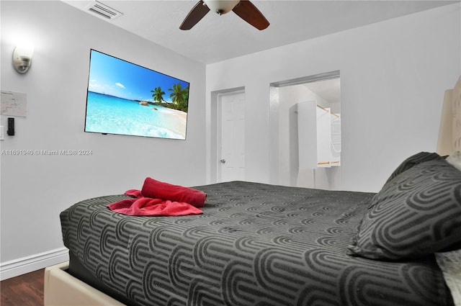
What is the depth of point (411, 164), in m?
1.48
